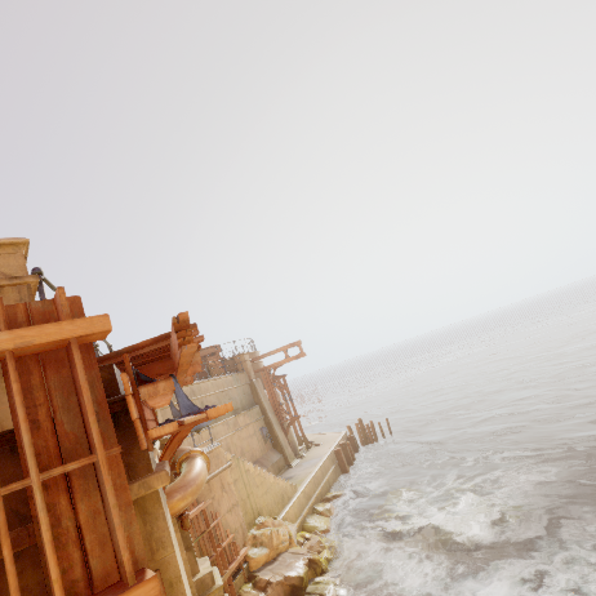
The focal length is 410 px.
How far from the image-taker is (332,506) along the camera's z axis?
19.1 meters

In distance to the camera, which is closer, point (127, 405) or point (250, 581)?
point (127, 405)

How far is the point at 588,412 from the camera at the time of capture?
82.3 feet

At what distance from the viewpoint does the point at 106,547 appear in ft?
9.14

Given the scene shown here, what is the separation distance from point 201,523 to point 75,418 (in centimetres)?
973

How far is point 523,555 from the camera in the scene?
12.6m

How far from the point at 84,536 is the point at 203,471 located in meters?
5.68

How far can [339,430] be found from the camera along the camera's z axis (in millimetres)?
46530

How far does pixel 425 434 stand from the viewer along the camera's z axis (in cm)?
3217

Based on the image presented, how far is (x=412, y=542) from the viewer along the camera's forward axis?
1453 cm

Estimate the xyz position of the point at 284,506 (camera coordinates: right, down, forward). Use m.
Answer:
(-0.64, 8.26, 16.33)

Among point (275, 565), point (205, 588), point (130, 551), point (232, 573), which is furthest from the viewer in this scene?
point (275, 565)

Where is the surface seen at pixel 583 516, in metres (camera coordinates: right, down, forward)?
(8.82, 6.88, 14.04)

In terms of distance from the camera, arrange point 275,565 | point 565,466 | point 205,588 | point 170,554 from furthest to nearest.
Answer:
point 565,466
point 275,565
point 205,588
point 170,554

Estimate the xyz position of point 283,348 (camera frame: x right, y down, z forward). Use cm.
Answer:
(-107, 319, 2546)

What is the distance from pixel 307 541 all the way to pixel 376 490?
8684 millimetres

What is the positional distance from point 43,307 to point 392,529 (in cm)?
1594

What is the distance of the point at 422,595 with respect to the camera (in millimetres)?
11749

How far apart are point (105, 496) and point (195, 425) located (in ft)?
4.92

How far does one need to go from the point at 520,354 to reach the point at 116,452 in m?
66.1

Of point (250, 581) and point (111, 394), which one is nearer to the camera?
point (111, 394)

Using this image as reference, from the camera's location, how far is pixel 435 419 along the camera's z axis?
35976 mm

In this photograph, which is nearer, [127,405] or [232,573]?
[127,405]
